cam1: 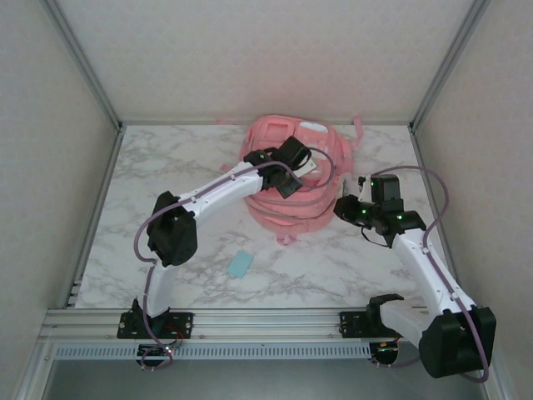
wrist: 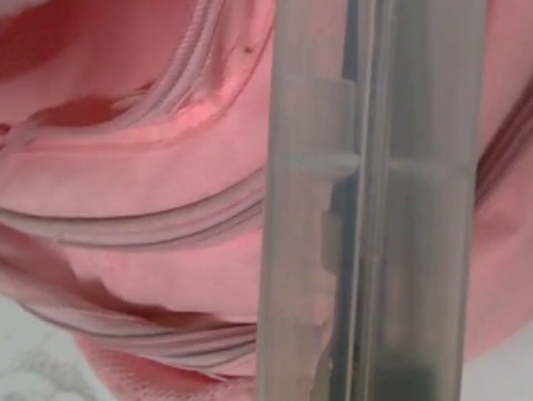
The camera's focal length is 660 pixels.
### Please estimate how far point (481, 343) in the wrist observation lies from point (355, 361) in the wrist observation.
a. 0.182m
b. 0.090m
a

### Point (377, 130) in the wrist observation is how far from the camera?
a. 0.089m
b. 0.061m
b

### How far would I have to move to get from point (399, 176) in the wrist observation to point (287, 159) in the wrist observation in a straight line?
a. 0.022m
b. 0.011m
b

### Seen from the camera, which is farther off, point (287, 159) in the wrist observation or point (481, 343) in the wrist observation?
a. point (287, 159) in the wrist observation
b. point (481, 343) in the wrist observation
b

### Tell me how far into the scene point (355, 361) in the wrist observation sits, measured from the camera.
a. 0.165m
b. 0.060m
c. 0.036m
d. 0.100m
b

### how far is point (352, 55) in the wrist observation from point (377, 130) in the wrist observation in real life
0.008m

